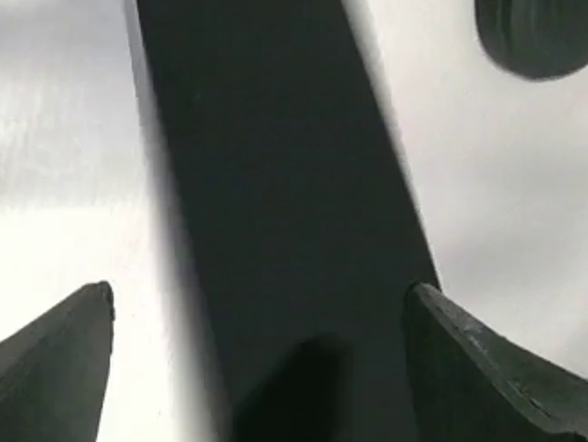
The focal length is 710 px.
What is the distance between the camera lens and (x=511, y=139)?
356mm

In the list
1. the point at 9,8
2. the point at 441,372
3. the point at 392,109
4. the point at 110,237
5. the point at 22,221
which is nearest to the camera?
the point at 441,372

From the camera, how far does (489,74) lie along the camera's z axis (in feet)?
1.042

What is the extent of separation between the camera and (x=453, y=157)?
0.333 m

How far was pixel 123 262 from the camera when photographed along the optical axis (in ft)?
0.800

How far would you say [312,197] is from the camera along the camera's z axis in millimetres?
177

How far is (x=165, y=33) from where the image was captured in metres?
0.181

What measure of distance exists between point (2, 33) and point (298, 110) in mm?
80

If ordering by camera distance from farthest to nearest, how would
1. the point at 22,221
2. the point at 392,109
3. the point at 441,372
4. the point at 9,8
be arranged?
the point at 392,109 → the point at 22,221 → the point at 9,8 → the point at 441,372

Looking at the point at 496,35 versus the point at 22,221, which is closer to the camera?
the point at 22,221

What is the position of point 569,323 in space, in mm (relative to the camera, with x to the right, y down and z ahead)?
(203, 76, 530)

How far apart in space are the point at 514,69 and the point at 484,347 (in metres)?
0.231

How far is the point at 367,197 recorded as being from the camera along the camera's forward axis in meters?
0.185

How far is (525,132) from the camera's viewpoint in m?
0.361

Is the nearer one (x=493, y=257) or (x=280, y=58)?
(x=280, y=58)

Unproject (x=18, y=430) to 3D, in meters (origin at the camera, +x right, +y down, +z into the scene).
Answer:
(-0.037, 0.028, 0.093)

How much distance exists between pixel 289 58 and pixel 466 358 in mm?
111

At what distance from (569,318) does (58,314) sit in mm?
472

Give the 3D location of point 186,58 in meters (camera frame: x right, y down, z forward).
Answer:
(-0.027, -0.041, 0.178)

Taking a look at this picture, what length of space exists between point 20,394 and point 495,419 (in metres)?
0.062

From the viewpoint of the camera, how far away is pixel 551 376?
0.096 m

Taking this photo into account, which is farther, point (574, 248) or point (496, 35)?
point (574, 248)

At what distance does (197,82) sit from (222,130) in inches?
0.59
